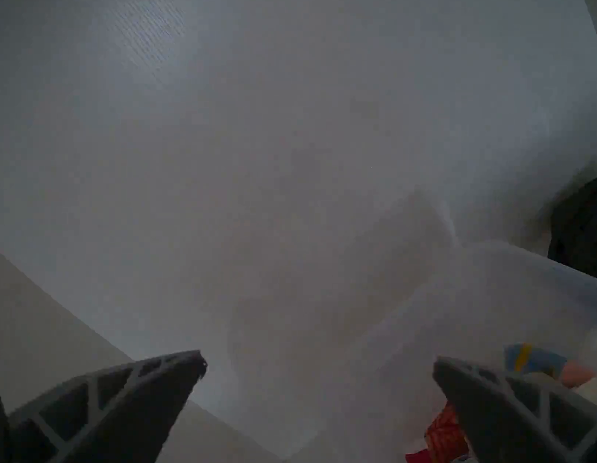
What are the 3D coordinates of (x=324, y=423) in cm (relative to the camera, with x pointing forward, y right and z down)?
(62.4, 4.6, 35.5)

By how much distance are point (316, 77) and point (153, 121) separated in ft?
0.68

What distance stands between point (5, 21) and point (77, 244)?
0.27 m

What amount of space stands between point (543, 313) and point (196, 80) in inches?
24.12

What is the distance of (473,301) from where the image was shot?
2.062ft

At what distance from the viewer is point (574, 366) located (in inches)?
14.43

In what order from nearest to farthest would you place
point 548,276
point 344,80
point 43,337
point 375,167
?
point 43,337 < point 344,80 < point 375,167 < point 548,276

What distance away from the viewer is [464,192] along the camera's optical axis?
0.57 metres

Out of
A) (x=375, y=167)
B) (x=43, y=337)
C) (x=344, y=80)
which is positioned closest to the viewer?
(x=43, y=337)

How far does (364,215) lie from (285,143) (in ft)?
0.52

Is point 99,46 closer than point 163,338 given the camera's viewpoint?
Yes

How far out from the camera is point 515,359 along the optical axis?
1.458 feet

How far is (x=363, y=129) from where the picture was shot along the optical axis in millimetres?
492

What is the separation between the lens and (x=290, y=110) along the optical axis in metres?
0.46

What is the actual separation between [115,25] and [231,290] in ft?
1.17

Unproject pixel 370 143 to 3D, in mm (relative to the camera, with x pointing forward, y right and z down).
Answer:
(500, 100, -124)

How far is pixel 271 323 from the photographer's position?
1.764ft

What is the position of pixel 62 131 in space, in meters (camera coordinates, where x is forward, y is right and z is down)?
(0.392, -0.270, -0.117)

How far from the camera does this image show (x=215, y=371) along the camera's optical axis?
53.4cm

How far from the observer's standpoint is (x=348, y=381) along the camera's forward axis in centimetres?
60.5

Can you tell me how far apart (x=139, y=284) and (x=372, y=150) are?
1.207ft

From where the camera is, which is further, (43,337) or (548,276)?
(548,276)

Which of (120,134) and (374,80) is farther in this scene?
(374,80)
